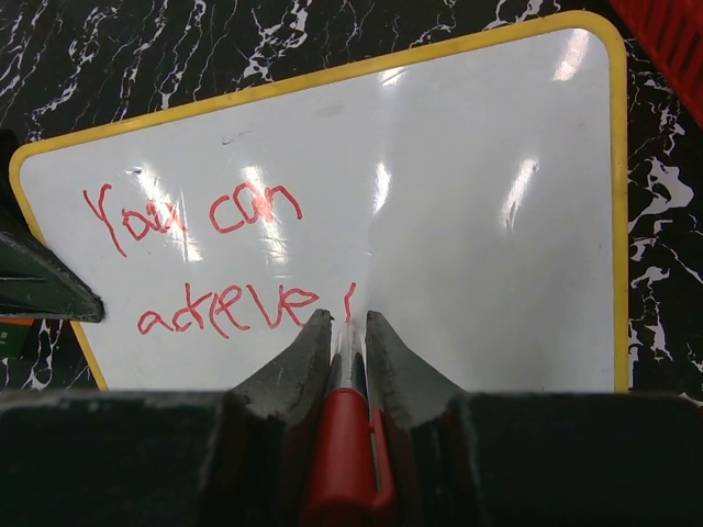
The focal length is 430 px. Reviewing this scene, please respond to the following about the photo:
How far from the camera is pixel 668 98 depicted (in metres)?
0.290

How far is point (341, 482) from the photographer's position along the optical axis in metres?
0.064

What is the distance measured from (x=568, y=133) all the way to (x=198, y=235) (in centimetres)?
17.7

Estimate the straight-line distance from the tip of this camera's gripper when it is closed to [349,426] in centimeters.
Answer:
7.0

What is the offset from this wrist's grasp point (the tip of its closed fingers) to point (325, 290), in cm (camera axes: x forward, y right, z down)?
(6.5, -1.3, -0.8)

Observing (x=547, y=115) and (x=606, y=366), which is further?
(x=606, y=366)

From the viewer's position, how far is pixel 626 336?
0.199m

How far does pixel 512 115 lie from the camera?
175mm

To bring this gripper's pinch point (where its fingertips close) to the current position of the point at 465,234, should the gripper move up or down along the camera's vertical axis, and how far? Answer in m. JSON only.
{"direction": "up", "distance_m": 0.035}

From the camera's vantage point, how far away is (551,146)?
17.7cm

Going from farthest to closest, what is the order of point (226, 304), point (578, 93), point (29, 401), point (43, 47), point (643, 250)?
point (43, 47) → point (643, 250) → point (226, 304) → point (578, 93) → point (29, 401)

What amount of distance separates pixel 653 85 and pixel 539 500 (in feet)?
1.181

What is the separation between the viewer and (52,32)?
547mm

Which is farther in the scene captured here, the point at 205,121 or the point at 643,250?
the point at 643,250

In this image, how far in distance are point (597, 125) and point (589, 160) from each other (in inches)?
0.55

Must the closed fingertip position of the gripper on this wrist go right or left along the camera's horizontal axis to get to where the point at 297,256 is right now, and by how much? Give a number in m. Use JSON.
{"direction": "left", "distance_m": 0.027}

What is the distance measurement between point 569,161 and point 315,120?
0.109 metres

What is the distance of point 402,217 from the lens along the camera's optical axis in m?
0.197

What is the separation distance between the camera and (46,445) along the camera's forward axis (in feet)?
0.104

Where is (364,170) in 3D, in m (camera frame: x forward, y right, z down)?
(0.193, 0.004, -0.044)

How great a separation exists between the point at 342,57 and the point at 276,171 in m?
0.243

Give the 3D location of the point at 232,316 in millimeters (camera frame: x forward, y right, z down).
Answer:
(229, -66, 26)

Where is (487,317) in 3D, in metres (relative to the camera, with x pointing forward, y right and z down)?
(0.204, 0.063, 0.024)

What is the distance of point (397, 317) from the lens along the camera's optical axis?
212 millimetres

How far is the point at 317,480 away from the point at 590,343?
178mm

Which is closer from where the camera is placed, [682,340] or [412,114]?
[412,114]

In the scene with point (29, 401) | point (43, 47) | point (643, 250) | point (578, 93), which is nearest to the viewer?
point (29, 401)
